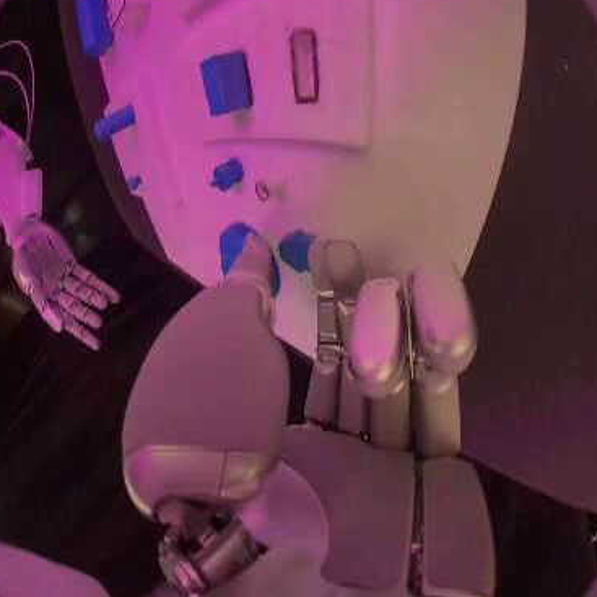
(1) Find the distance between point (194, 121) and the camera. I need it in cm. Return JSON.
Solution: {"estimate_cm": 12.8}
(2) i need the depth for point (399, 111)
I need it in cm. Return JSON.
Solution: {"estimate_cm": 6.9}
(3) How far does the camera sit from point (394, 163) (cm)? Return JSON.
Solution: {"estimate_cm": 8.3}
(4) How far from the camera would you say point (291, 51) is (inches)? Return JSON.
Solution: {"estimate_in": 2.7}
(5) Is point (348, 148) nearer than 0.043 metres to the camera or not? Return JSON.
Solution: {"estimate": false}
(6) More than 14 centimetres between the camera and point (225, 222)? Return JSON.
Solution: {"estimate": true}
